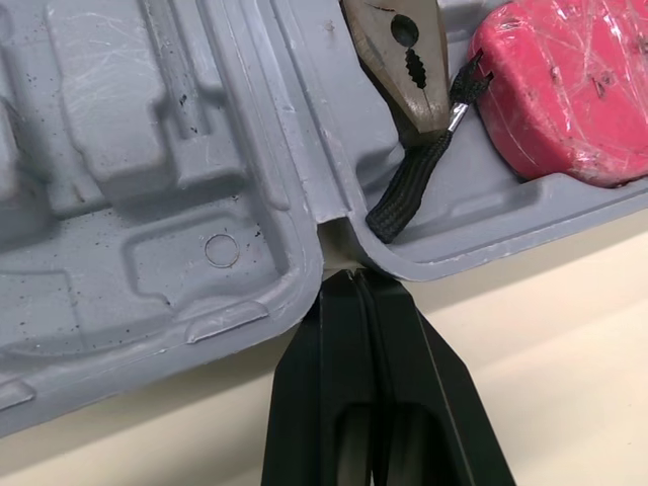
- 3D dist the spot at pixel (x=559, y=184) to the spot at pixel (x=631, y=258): 49 mm.
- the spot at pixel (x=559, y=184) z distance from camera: 99 mm.
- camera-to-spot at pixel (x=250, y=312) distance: 75 mm.
